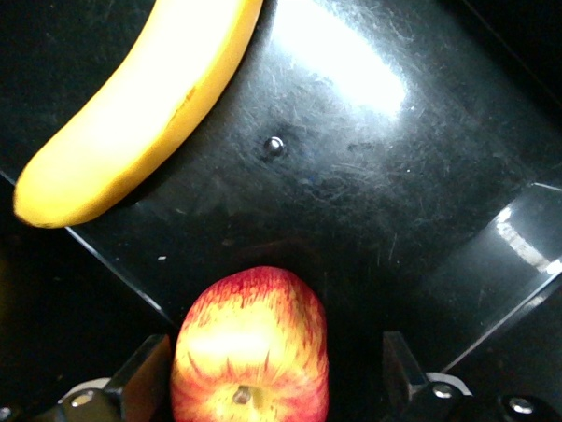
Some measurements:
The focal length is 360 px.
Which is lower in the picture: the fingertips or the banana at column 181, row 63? the fingertips
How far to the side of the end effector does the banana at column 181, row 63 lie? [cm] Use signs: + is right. -3.6
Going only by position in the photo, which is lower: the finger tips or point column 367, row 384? point column 367, row 384
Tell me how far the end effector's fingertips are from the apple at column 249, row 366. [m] 0.035
